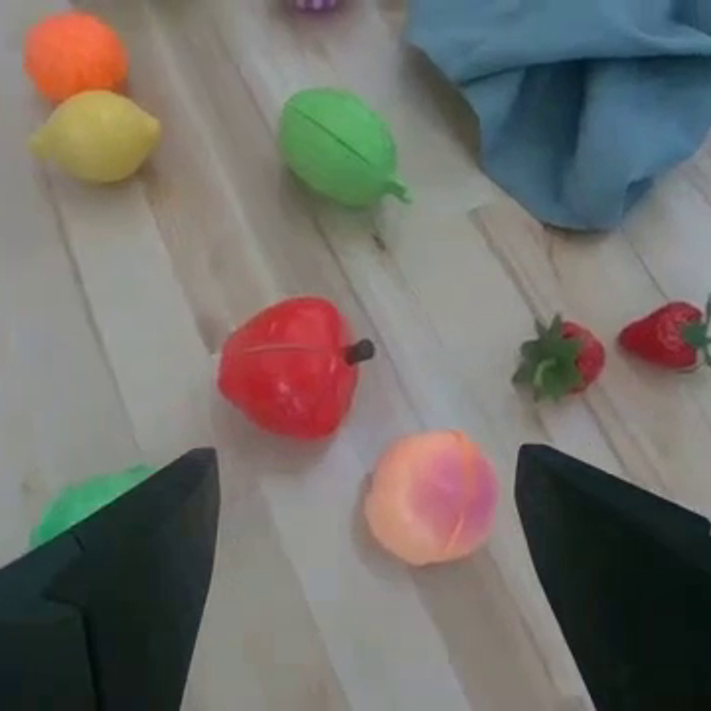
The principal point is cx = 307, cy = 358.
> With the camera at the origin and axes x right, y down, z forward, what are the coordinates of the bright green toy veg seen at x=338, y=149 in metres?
0.015, -0.101, 0.307
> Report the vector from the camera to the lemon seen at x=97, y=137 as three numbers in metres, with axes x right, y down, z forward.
-0.101, -0.107, 0.308
